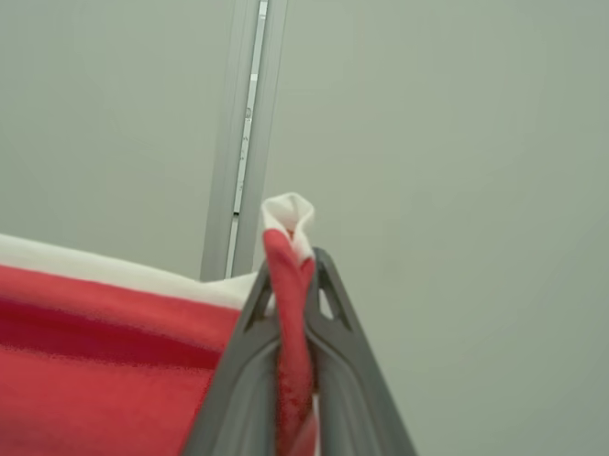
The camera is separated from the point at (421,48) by 608 mm.
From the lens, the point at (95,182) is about 678 mm away.
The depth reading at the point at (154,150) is 677 mm.
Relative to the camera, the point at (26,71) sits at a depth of 678 mm.
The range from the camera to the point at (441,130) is 632 mm.
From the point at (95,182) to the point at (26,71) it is 209 mm.
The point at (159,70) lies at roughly 672 mm from the camera.
